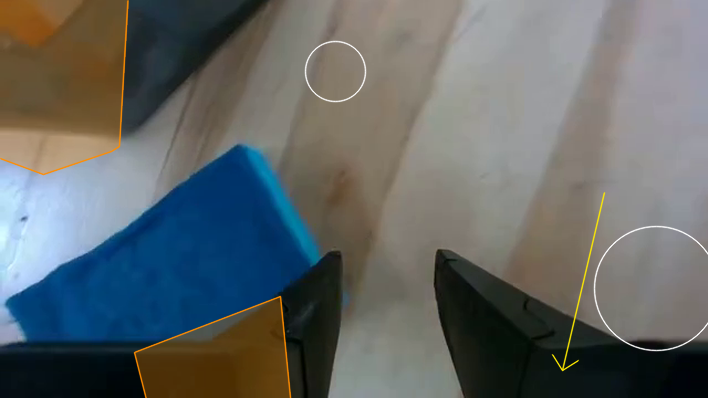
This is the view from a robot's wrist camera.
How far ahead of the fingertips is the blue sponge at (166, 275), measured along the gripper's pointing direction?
Approximately 0.2 inches.
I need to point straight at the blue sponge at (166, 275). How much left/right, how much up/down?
2.9 inches to the left and 0.3 inches down.
